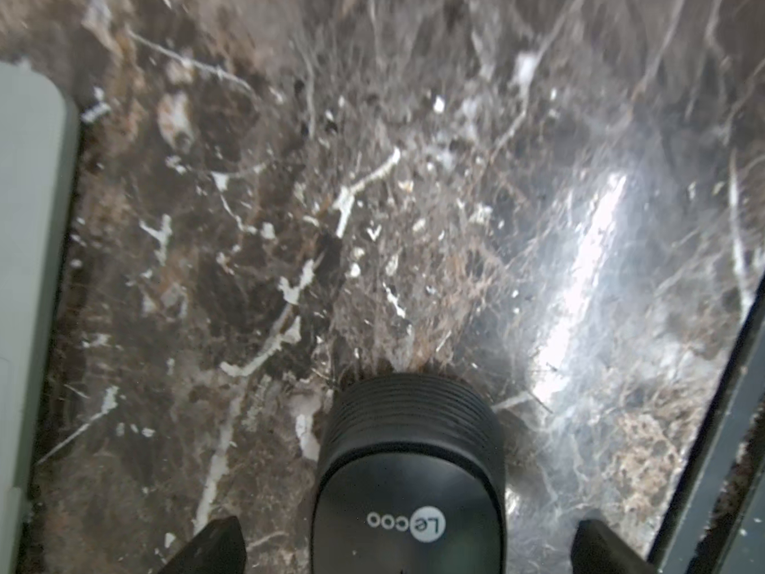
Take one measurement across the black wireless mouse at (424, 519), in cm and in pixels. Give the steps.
Real size ≈ 5.4 cm
Edge pixels: (312, 519), (504, 519)
Size in the image = 504 - 312 = 192 px
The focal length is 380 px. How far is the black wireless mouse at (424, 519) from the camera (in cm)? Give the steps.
Distance from the camera = focal length · real size / size in the image = 380 · 5.4 / 192 = 10.7 cm
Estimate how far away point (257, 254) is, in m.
0.12
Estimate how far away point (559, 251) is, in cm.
11.8
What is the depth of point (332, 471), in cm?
10.5
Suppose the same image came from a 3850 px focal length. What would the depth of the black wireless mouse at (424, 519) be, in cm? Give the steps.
Distance from the camera = focal length · real size / size in the image = 3850 · 5.4 / 192 = 108.3 cm
